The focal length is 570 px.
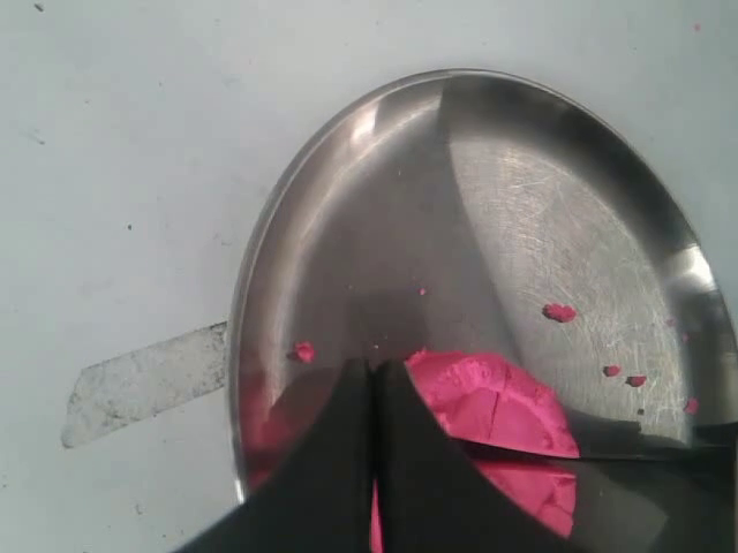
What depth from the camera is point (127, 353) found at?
0.173m

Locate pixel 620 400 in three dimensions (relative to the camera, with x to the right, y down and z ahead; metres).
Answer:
(0.116, 0.068, 0.262)

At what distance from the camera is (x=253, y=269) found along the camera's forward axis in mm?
182

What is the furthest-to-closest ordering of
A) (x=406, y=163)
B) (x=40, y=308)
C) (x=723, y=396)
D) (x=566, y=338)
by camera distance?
(x=723, y=396), (x=566, y=338), (x=406, y=163), (x=40, y=308)

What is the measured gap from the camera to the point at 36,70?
18.1cm

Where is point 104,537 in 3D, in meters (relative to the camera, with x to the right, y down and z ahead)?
(-0.073, 0.080, 0.159)

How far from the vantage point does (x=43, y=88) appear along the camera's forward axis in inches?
7.12

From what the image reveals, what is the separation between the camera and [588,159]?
0.281 meters

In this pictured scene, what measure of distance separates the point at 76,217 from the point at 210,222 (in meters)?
0.040

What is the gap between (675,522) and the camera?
0.257m

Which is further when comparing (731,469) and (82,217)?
(731,469)

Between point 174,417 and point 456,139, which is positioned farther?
point 456,139

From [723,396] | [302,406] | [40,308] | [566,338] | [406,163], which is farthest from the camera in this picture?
[723,396]

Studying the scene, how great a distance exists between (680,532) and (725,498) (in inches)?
1.26

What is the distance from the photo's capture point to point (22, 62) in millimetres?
180

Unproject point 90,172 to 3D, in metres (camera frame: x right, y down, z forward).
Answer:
(-0.087, -0.025, 0.181)

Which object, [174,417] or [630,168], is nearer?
[174,417]

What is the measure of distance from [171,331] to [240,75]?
0.323 feet

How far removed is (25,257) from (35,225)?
0.40 inches

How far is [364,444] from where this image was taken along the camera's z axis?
0.084 m

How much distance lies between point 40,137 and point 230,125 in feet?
0.196

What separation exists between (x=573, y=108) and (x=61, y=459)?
25.1 cm

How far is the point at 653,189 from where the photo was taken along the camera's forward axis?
0.946ft
